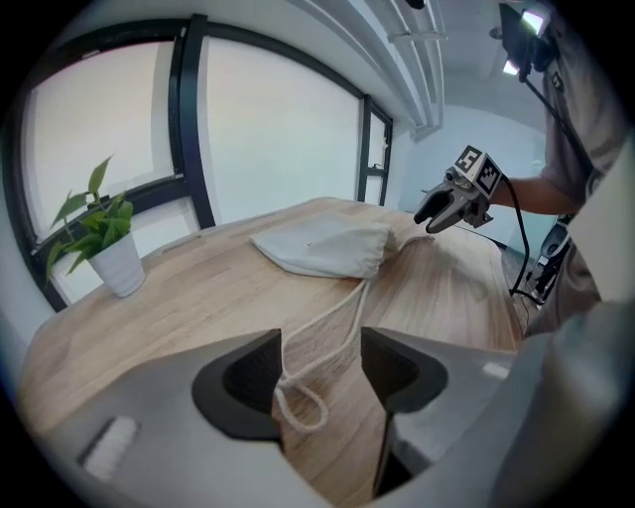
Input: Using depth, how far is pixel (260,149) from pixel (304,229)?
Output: 74.8 centimeters
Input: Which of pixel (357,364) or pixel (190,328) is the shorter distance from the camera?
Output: Pixel (357,364) is closer to the camera.
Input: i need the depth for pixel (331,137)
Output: 109.3 centimeters from the camera.
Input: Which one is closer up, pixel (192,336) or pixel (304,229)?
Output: Pixel (192,336) is closer to the camera.
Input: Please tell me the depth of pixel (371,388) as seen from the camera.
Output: Approximately 9.6 centimeters.
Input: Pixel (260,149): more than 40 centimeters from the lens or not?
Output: Yep
